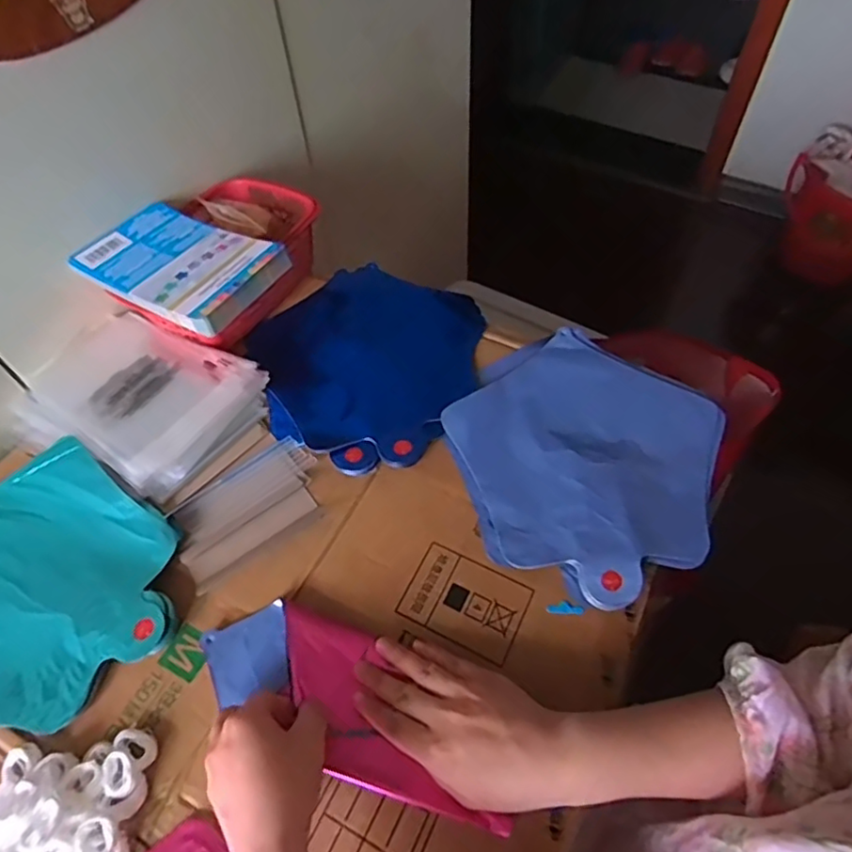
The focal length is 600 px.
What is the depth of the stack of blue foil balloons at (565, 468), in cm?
53.0
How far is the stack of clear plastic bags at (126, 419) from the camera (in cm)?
57.5
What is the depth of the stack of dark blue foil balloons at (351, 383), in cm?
61.1
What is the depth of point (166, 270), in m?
0.557
